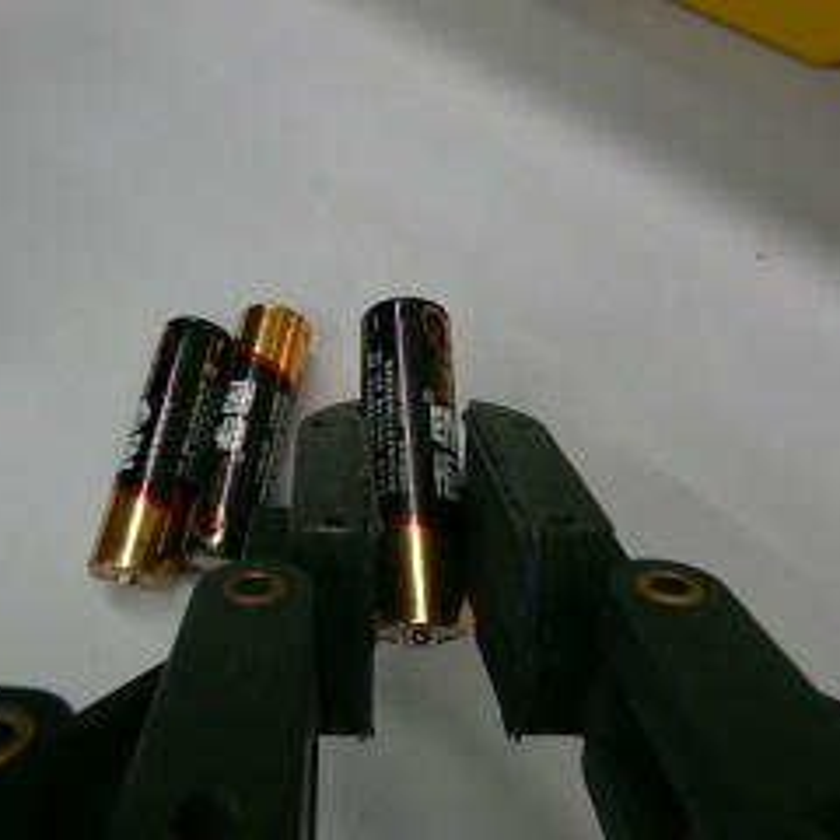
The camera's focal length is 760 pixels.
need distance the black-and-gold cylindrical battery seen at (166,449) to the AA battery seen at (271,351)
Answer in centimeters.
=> 2.5 cm
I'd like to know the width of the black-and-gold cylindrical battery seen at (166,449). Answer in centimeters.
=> 1.4 cm
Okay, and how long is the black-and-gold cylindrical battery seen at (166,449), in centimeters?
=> 4.8 cm
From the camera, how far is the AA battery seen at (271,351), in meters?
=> 0.137 m
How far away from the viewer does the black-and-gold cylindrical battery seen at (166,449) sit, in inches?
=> 5.1 in
